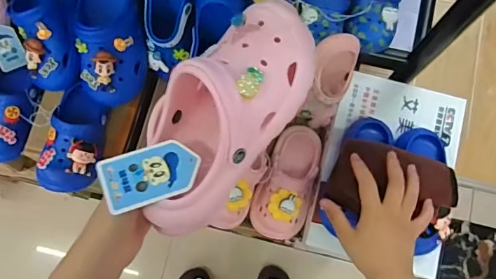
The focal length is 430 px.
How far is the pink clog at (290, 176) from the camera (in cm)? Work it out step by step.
Edges: (303, 125), (271, 239)
Actual span ~ 18.6 cm
Apparent span = sqrt((303 - 271)**2 + (239 - 125)**2) = 118 px
Distance = focal length * actual span / apparent span = 430 * 18.6 / 118 = 67.8 cm
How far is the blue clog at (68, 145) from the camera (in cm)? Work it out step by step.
Edges: (79, 85), (47, 190)
Actual span ~ 17.5 cm
Apparent span = sqrt((79 - 47)**2 + (190 - 85)**2) = 110 px
Distance = focal length * actual span / apparent span = 430 * 17.5 / 110 = 68.4 cm
